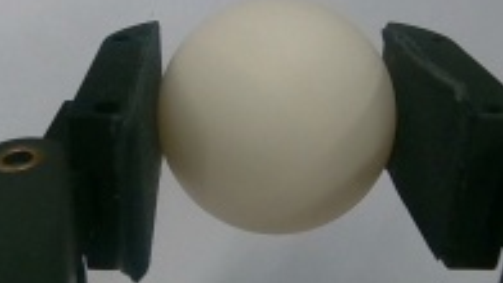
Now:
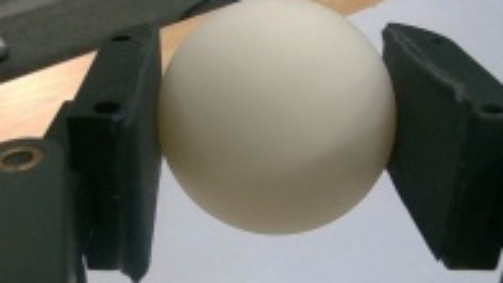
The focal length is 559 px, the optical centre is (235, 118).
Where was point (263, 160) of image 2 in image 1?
moved
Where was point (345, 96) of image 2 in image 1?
moved
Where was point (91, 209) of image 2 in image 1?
on the gripper
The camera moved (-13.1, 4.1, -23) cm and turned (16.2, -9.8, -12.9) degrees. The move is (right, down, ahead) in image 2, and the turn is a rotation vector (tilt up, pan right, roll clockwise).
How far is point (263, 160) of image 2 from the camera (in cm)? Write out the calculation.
In image 1: it moved, so can't triangulate
Depth by eye ≈ 9.6 cm
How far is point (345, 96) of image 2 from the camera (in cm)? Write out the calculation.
In image 1: it moved, so can't triangulate
Depth by eye ≈ 10.0 cm
